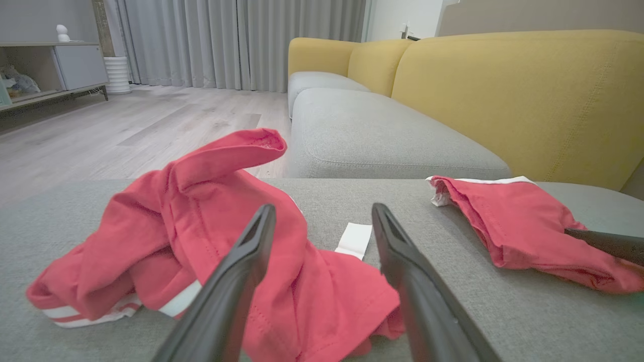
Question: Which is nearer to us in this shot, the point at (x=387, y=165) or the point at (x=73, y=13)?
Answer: The point at (x=387, y=165).

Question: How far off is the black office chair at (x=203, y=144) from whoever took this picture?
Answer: Not in frame.

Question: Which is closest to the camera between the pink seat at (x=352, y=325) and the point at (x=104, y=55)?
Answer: Pink seat not found.

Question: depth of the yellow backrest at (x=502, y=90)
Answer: Around 72.9 cm.

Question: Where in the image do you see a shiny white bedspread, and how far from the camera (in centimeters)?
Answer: Shiny white bedspread not found.

